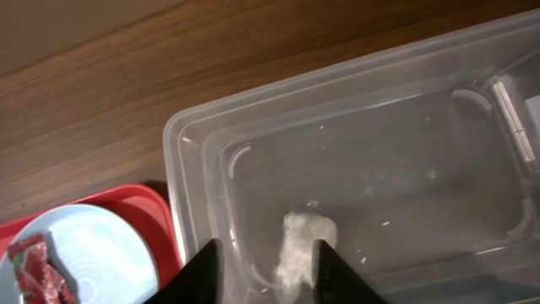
quick q: the point at (52,133) farther from cam than the point at (353,187)? Return a boolean.
True

What's the z-distance of the point at (184,191) from the camera in inches?
7.8

Which is at less depth: the point at (18,212) or the point at (363,224)?
point at (363,224)

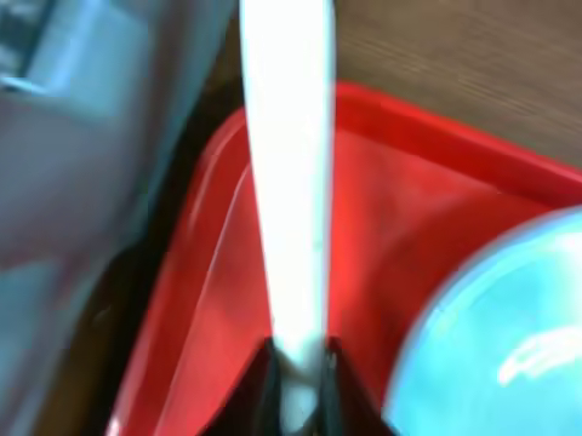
quick q: the point at (143,144) farther from cam than the point at (74,19)? Return a boolean.
True

What's the z-distance of the point at (571,407) from the camera in inches?
6.5

Which is at less depth: the point at (58,125) or the point at (559,345)?
point at (58,125)

